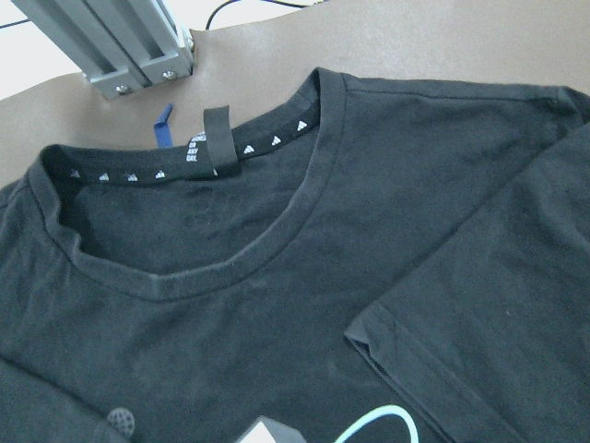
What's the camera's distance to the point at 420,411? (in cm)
I'd say 22 centimetres.
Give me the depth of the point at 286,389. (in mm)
The camera is 233 millimetres from the point at 286,389.
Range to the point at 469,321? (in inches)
The camera is 9 inches from the point at 469,321.
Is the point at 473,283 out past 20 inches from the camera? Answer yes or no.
No.
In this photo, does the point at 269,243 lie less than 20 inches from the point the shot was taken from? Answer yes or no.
Yes.
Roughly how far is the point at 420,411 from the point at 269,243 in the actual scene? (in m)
0.12 metres
